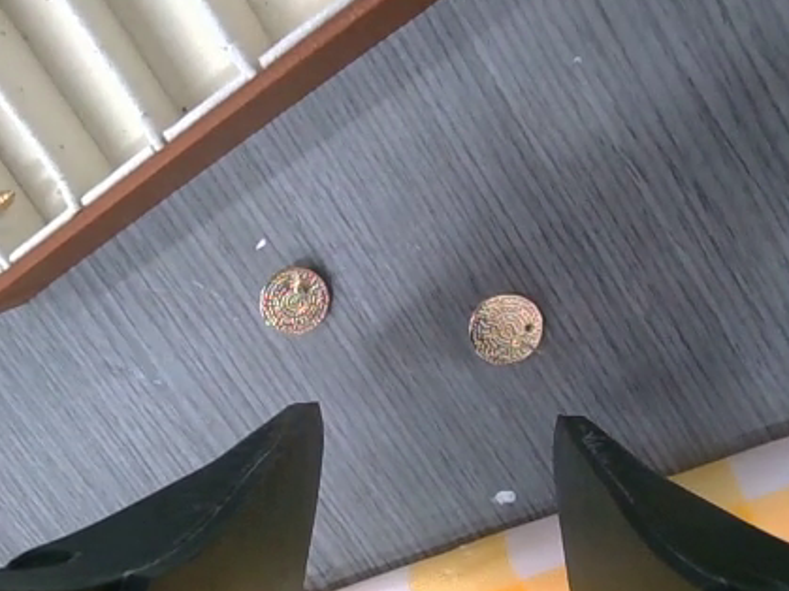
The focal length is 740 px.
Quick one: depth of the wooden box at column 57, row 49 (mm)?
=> It's 157 mm away.
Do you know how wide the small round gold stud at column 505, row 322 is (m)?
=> Approximately 0.016 m.
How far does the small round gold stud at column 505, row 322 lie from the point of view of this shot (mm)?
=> Looks like 155 mm.
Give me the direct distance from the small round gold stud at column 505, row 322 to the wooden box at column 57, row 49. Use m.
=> I'd say 0.113 m.
